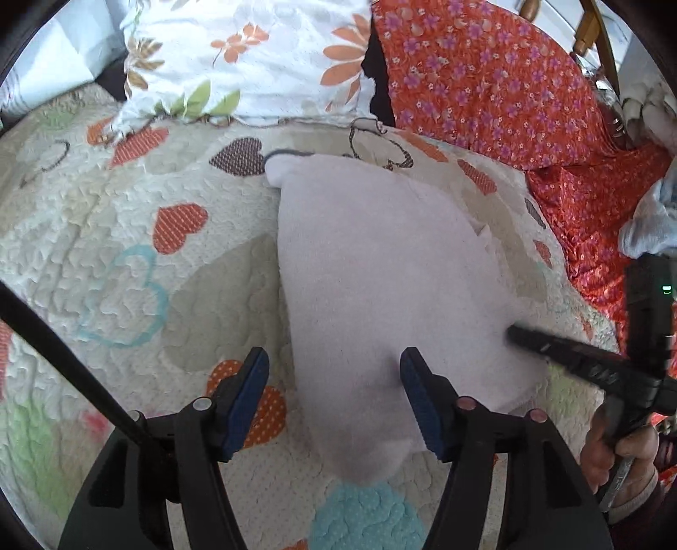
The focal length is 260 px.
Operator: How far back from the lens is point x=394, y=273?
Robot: 17.2 cm
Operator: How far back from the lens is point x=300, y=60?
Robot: 25.5 cm
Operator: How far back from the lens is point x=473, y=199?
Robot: 34.7 cm
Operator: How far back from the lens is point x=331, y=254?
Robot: 16.6 cm
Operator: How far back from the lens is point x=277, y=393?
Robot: 15.5 cm
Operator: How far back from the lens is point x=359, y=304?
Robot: 14.9 cm
